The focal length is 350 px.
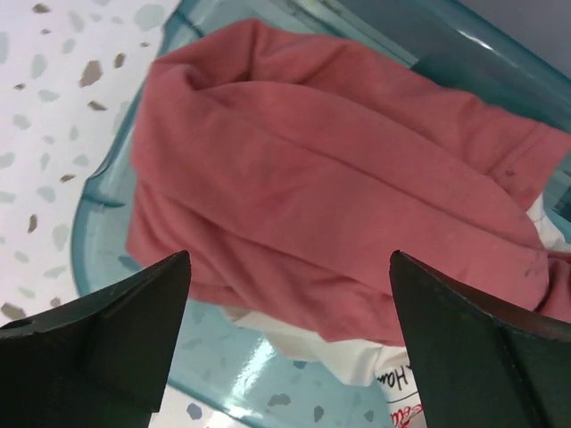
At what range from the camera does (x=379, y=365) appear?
25.3 centimetres

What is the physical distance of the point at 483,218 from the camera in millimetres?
198

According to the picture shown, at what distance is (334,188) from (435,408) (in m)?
0.12

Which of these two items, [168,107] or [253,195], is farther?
[253,195]

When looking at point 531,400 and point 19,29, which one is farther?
point 19,29

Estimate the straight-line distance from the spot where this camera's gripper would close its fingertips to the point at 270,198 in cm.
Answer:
5.0

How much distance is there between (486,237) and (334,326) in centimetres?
10.2

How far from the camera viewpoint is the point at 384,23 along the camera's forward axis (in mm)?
220

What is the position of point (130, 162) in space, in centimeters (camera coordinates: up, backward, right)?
(2.7, -16.6, -7.7)

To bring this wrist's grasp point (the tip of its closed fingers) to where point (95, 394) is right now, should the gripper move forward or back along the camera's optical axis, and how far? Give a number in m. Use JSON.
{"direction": "back", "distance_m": 0.071}

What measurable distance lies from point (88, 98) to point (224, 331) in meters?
0.20

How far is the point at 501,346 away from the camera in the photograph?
71mm

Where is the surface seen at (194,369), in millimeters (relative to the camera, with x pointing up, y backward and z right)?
(-124, -287, -80)

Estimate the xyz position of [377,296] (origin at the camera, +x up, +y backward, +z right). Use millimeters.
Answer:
(-46, -208, 51)

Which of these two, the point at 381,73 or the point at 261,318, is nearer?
the point at 381,73

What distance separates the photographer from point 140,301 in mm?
101

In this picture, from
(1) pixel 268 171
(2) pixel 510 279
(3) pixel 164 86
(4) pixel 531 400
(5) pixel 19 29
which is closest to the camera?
(4) pixel 531 400

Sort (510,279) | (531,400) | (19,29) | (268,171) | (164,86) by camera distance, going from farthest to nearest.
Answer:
(19,29) → (510,279) → (268,171) → (164,86) → (531,400)

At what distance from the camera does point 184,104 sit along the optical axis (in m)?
0.15

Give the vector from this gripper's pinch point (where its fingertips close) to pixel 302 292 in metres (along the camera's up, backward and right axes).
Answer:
(-0.024, -0.055, 0.007)

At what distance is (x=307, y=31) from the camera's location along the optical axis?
0.26m

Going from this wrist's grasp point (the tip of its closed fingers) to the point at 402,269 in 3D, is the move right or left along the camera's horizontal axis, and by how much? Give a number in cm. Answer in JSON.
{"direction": "right", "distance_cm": 4.4}

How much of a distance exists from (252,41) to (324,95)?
48 mm

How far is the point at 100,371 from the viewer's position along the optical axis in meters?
0.08

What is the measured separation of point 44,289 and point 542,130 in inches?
13.99

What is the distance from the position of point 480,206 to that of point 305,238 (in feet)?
0.33

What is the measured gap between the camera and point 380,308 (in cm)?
21.0
